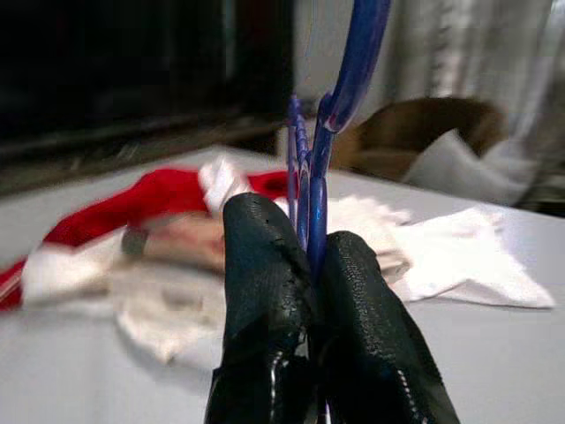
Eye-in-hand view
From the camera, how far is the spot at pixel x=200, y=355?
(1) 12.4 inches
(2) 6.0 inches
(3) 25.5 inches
(1)
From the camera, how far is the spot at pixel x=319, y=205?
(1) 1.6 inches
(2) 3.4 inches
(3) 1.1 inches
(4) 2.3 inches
(2)
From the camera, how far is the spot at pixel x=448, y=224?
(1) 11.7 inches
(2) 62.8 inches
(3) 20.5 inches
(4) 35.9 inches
(3)
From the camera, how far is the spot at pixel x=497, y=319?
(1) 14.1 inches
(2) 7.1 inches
(1)
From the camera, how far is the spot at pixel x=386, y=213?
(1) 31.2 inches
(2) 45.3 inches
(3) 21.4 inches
(3)
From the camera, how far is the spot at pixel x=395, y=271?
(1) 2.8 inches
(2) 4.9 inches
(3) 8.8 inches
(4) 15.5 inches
(4)
